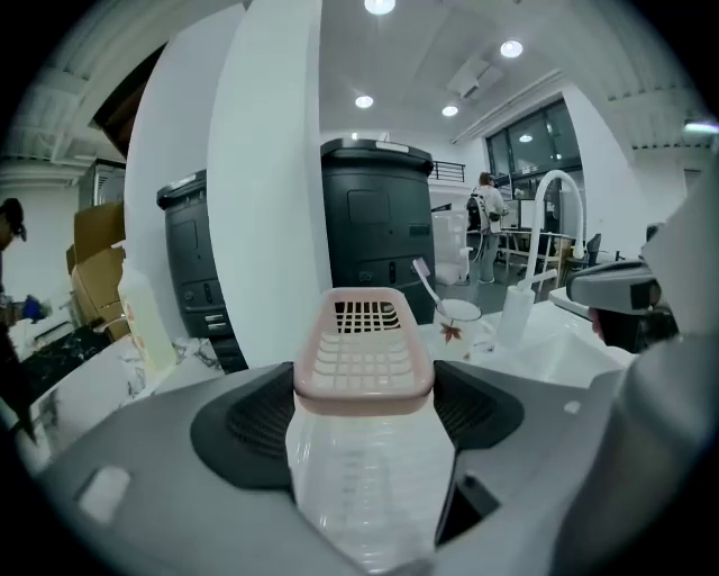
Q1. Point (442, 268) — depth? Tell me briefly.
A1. I'd estimate 108.3 cm.

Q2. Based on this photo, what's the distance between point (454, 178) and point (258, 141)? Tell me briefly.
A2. That's roughly 654.5 cm.

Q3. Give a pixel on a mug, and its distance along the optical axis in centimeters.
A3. (456, 327), 22.8 cm

